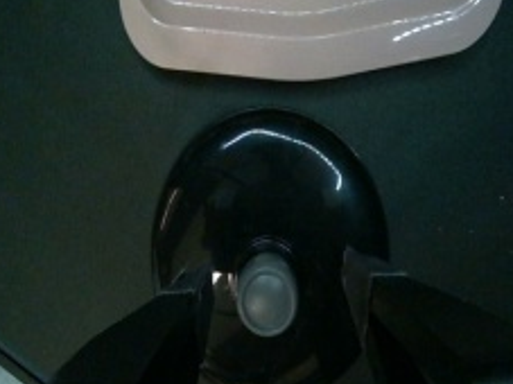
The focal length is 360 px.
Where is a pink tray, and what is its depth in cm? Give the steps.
Position in the image: (310, 12)
Endpoints: (120, 12), (496, 12)
Apparent size = 496 - 120 = 376 px
Actual size ≈ 15.7 cm
Depth = focal length * actual size / apparent size = 360 * 15.7 / 376 = 15.0 cm
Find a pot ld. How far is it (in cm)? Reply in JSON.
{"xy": [265, 249], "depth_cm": 16.2}
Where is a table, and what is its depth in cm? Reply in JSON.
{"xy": [62, 170], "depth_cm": 18.1}
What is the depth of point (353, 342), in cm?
17.5
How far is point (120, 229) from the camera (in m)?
0.185
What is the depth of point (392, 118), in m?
0.166
